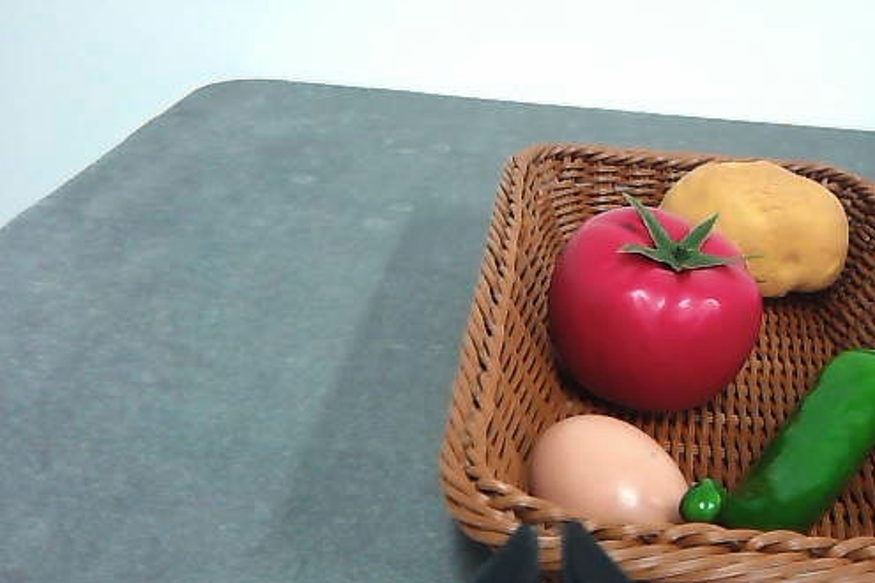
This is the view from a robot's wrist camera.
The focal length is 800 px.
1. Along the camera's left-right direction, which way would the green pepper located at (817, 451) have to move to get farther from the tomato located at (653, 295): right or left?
right
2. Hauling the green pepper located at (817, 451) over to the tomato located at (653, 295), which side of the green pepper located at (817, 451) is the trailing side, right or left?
right
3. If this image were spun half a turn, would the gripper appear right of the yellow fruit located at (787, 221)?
yes
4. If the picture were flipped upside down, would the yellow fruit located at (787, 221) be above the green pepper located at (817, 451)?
no
